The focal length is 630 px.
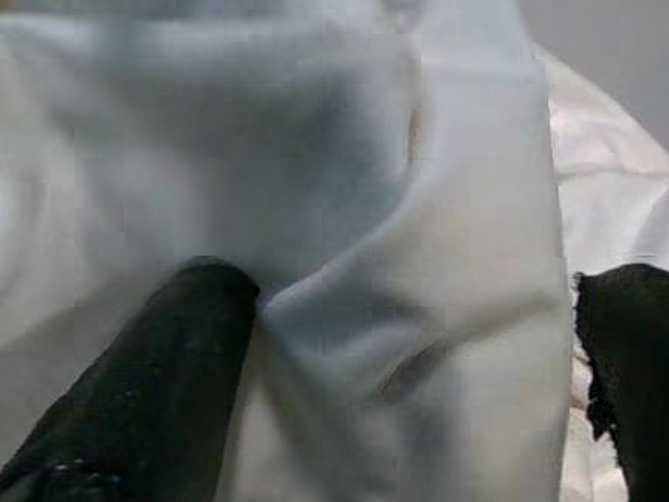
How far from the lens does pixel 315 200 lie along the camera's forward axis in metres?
0.09

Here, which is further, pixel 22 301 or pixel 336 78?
pixel 22 301

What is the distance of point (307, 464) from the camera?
101 mm

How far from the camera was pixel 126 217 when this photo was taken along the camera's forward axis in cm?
10.7

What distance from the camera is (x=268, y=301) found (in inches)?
3.73

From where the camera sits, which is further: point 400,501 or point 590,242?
point 590,242

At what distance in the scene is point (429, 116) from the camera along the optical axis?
8.0 centimetres

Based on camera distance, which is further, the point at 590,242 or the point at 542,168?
the point at 590,242

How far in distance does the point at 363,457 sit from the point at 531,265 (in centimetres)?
3.7

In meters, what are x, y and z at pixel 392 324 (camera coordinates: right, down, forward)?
(0.007, 0.009, 0.079)

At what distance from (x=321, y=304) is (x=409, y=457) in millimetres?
24

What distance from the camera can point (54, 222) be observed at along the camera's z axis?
0.11 meters

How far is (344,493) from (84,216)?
6.2cm

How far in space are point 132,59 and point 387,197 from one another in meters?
0.05

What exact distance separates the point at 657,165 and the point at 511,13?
0.28 metres

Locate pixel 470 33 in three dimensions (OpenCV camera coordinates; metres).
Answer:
(0.019, -0.030, 0.085)

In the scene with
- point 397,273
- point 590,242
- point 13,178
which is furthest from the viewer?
point 590,242

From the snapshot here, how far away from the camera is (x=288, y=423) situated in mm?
101

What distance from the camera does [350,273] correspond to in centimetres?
7.9

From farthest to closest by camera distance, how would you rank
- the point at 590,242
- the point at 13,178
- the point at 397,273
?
the point at 590,242 > the point at 13,178 > the point at 397,273

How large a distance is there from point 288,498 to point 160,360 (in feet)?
0.14

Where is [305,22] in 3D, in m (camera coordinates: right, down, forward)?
(-0.004, -0.029, 0.079)

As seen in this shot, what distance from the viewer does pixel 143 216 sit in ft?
0.35
